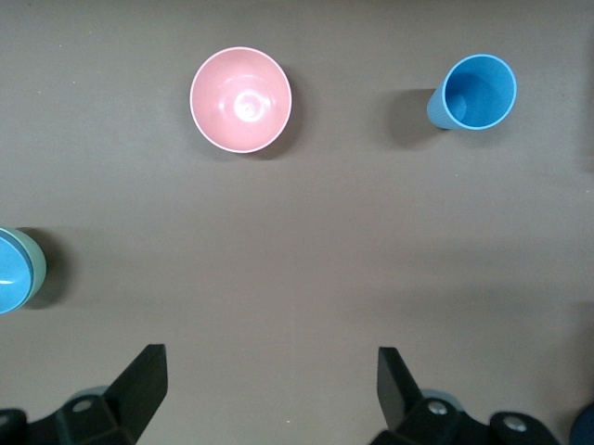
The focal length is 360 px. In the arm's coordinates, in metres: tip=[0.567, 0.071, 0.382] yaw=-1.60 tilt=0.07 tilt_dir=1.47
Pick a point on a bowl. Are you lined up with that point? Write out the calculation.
Bowl: at (239, 93)
Spot straight below the gripper: (306, 235)
Gap right in the image: about -0.091 m
Gap up in the image: about 0.206 m
Image right, in the arm's axes = (cos(yaw), sin(yaw)) = (cos(-1.60), sin(-1.60)) = (-0.029, -1.000)
Image up, in the arm's axes = (-sin(yaw), cos(yaw)) = (1.000, -0.029)
Move = gap right * image right + gap up * image up = -0.091 * (-0.029, -1.000) + 0.206 * (1.000, -0.029) = (0.209, 0.085) m
Target = tip + move = (0.567, 0.071) + (0.209, 0.085) = (0.776, 0.156) m
Distance to move = sqrt(0.209^2 + 0.085^2) = 0.226 m
Lined up (within 0.02 m)? 0.226 >= 0.02, so no
